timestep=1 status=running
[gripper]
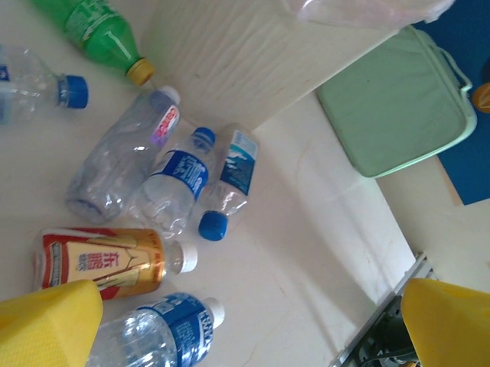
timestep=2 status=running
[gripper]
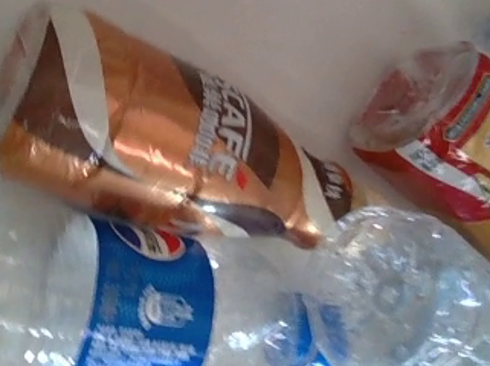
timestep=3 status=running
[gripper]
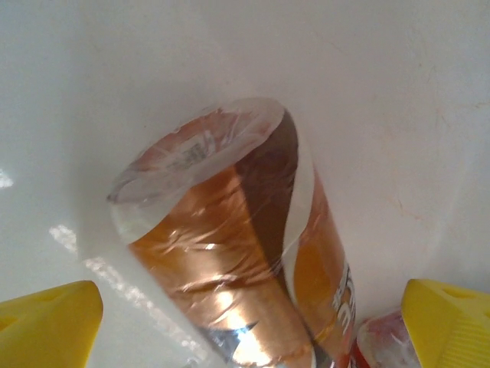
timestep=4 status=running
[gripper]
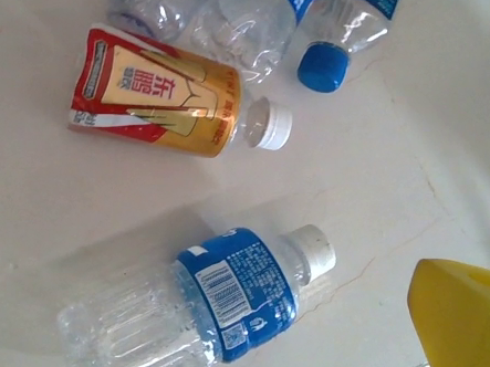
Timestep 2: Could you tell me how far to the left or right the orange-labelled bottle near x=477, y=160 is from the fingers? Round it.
4 inches right
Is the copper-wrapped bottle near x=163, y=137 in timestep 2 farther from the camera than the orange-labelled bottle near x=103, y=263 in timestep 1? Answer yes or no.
No
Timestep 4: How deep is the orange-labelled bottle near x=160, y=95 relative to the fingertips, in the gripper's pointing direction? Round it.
6 inches
